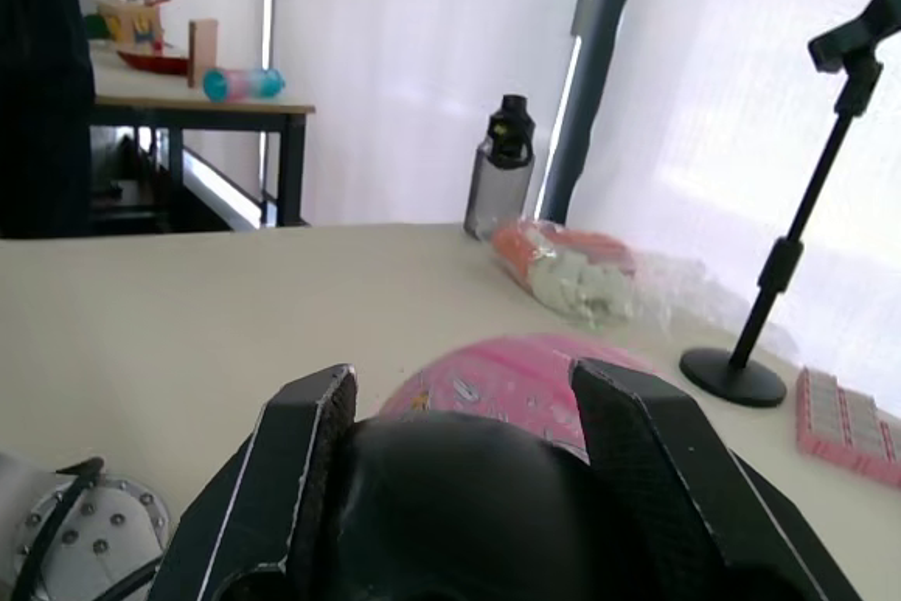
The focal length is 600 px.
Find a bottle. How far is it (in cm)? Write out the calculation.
Location: (505, 157)
Edges: (492, 234), (515, 95)
Apparent span = sqrt((515 - 492)**2 + (234 - 95)**2) = 141 px
True span ~ 20.6 cm
Distance from the camera = focal length * true span / apparent span = 600 * 20.6 / 141 = 87.7 cm
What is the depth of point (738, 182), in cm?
84.9
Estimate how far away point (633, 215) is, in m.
1.003
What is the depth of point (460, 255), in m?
0.873
